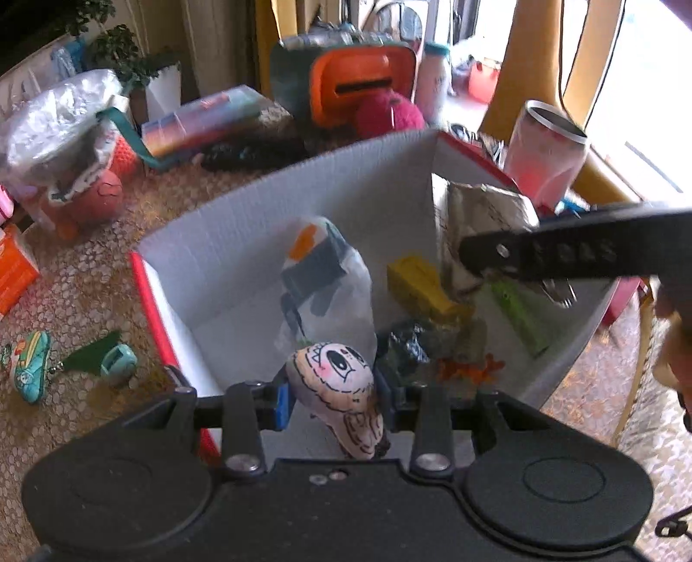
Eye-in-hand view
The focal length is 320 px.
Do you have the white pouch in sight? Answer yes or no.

Yes.

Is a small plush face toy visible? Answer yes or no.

Yes.

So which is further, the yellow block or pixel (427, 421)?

In this photo, of the yellow block and pixel (427, 421), the more distant one is the yellow block.

